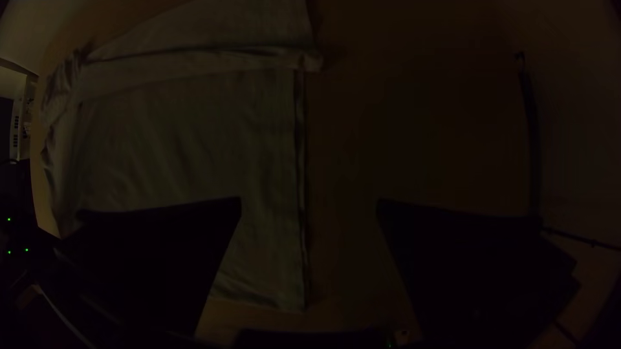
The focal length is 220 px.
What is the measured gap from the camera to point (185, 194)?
0.694 feet

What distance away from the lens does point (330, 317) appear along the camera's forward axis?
20.3 cm

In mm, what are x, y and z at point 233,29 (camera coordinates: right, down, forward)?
(-84, -132, 213)

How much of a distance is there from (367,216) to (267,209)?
0.098m

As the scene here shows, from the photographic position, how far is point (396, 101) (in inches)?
8.17

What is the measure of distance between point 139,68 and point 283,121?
0.219m

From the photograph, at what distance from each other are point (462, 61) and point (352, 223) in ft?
0.747

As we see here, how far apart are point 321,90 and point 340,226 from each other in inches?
5.29

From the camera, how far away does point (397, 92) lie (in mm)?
208

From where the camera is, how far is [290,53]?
206 millimetres

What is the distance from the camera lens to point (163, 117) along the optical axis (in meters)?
0.216

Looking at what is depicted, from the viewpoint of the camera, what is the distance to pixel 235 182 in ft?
0.688

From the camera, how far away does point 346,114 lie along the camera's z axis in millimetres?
209

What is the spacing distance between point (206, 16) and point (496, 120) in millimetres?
379

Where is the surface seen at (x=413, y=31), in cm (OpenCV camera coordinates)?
(11.9, -13.2, 20.9)

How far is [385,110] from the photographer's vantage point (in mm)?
208

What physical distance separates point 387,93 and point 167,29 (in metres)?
0.283

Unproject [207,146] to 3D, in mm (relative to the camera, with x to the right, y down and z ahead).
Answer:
(-105, -1, 212)
